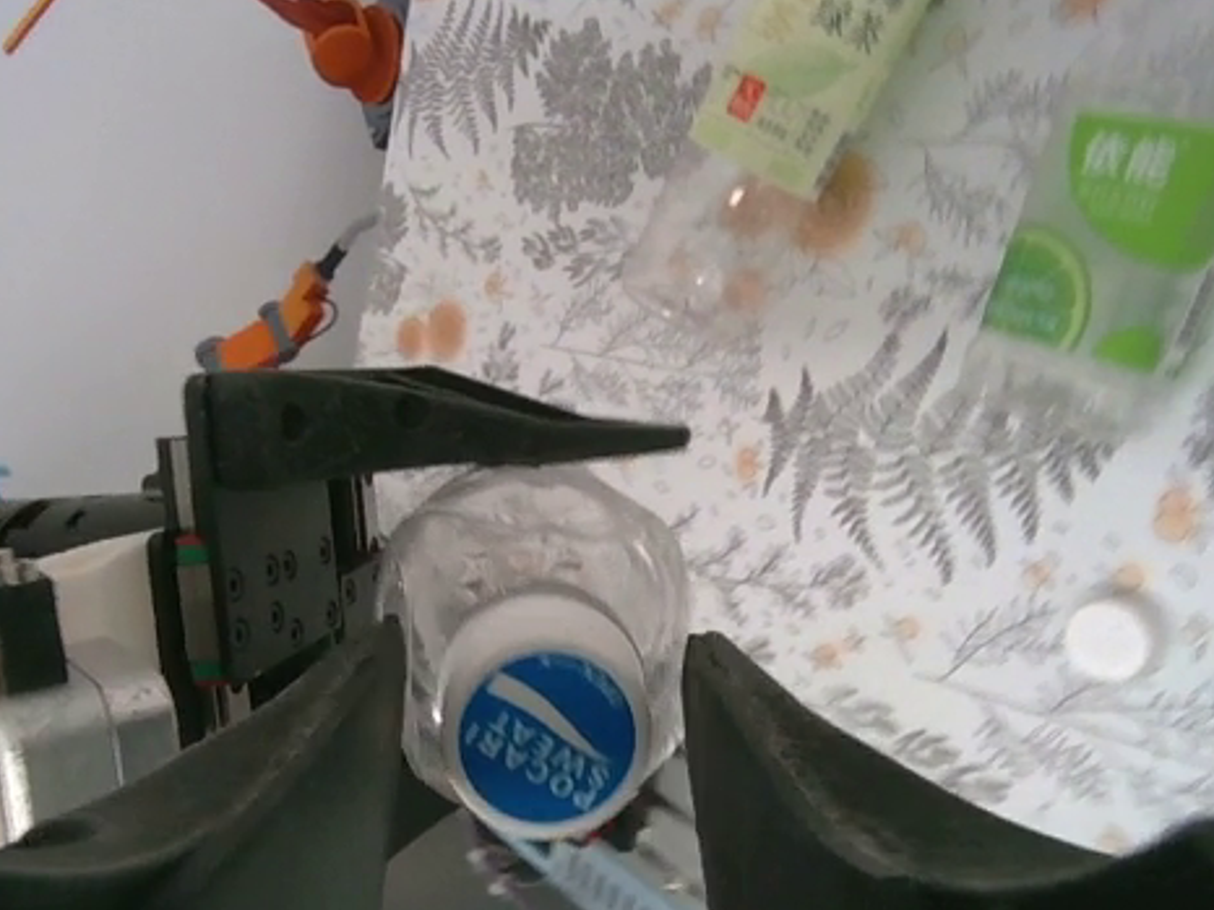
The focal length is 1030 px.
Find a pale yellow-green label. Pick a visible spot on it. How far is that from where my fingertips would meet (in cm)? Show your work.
Where the fingertips would meet: at (542, 647), depth ≈ 14.9 cm
Pale yellow-green label: at (824, 9), depth ≈ 39.2 cm
Ahead = object depth - fingertip depth = 39.2 - 14.9 = 24.3 cm
Right of the fingertips ≈ 10.5 cm
Down from the fingertips ≈ -21.4 cm
Distance = √(ahead² + right² + down²) = √(24.3² + 10.5² + (-21.4)²) = 34.0 cm
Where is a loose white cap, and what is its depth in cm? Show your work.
Location: (1108, 640)
Edge pixels: (1113, 593), (1113, 684)
Size in pixels = 684 - 593 = 91 px
Physical size ≈ 3.2 cm
Distance = focal length · physical size / size in pixels = 1030 · 3.2 / 91 = 36.2 cm
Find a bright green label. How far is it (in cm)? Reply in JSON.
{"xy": [1124, 246], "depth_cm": 31.0}
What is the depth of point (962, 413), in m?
0.406
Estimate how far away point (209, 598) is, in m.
0.199
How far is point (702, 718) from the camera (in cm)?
12.7
